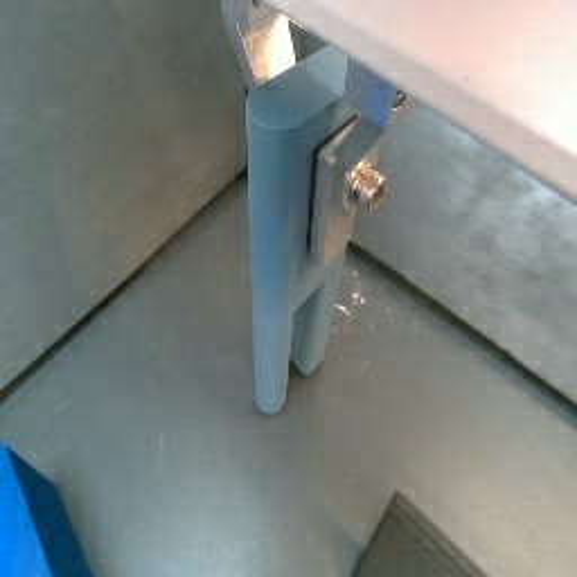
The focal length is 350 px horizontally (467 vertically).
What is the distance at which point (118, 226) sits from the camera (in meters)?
0.254

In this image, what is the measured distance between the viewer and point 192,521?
19.1 centimetres

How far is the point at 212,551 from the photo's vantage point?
0.605 ft

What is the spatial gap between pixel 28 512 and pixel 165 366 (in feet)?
0.325

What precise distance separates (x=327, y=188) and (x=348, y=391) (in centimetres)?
12.9

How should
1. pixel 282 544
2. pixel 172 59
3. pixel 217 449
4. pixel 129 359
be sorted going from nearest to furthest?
pixel 282 544
pixel 217 449
pixel 129 359
pixel 172 59

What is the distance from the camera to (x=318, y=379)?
23.4cm

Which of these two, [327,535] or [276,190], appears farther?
[327,535]

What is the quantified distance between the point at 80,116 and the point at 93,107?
0.035 feet

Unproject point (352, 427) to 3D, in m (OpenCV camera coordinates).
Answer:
(0.044, 0.063, 0.219)

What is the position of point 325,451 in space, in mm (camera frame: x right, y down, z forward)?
(26, 72, 211)

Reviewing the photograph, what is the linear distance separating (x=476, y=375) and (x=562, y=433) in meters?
0.054

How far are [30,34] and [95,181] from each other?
7.5cm

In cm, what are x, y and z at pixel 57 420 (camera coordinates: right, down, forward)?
(-13.7, 5.9, 21.4)

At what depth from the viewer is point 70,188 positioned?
23.6cm

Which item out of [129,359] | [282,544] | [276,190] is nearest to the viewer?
[276,190]

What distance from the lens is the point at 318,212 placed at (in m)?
0.141

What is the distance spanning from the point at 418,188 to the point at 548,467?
158mm

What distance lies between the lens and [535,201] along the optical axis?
0.229 meters

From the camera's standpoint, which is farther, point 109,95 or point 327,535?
point 109,95

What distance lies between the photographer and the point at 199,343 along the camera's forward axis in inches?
9.57

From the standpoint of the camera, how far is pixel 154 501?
194 mm

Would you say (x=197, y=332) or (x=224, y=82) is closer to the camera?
(x=197, y=332)
